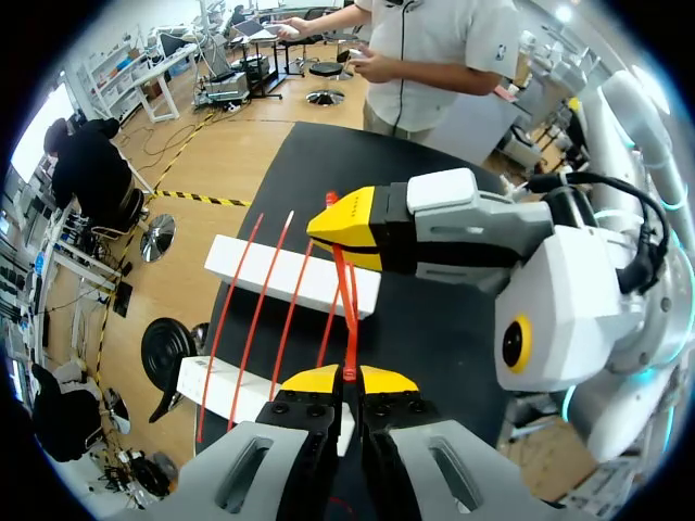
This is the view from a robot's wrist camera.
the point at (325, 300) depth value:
32.2 centimetres.
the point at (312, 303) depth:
35.7 centimetres.
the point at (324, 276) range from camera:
33.3 centimetres.
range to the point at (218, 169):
142.3 centimetres.
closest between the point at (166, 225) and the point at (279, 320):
The point at (279, 320).
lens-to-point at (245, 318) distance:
40.5 centimetres.
